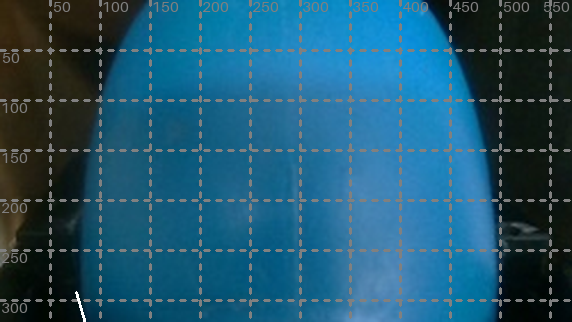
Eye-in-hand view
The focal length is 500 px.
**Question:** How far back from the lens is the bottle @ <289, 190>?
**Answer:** roughly 6.5 cm

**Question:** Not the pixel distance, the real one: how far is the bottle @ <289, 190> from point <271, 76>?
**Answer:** roughly 1.6 cm

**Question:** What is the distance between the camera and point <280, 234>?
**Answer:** roughly 6.4 cm

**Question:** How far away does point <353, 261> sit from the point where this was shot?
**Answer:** roughly 6.4 cm

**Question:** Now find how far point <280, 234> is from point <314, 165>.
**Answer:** roughly 1.0 cm

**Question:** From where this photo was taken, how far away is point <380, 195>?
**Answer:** roughly 6.7 cm

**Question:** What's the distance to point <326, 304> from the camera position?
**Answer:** roughly 6.3 cm

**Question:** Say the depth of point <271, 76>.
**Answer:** roughly 6.8 cm

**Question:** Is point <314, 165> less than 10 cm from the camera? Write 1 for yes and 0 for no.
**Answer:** 1

